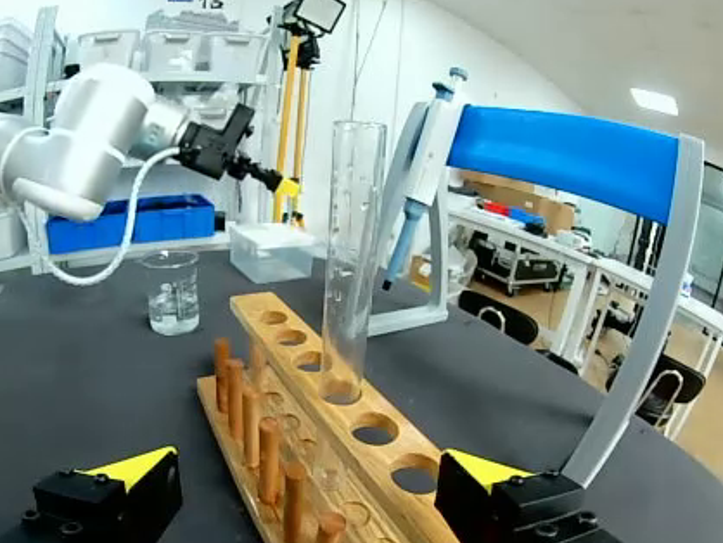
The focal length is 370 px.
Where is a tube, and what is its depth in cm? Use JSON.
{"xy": [360, 142], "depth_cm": 11.7}
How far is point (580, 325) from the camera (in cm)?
143.4
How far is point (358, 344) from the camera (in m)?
0.16
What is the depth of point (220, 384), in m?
0.24
